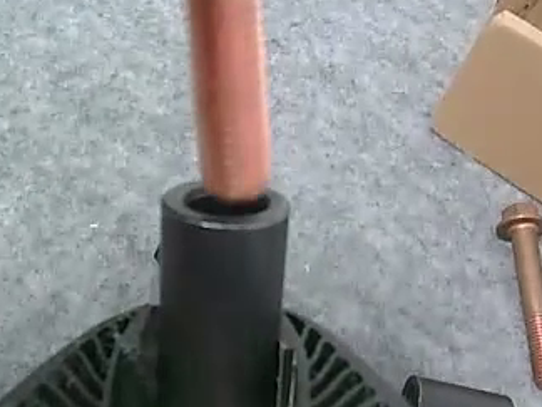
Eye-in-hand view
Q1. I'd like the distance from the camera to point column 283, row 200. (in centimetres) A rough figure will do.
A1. Around 12 cm

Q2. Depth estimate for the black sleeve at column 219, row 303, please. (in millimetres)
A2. Around 115 mm

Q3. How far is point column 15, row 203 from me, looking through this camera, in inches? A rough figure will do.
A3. Around 11 in

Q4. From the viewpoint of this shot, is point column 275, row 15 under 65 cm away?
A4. Yes

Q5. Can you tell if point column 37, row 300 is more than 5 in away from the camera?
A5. Yes

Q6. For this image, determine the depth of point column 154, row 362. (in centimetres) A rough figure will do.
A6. Around 12 cm

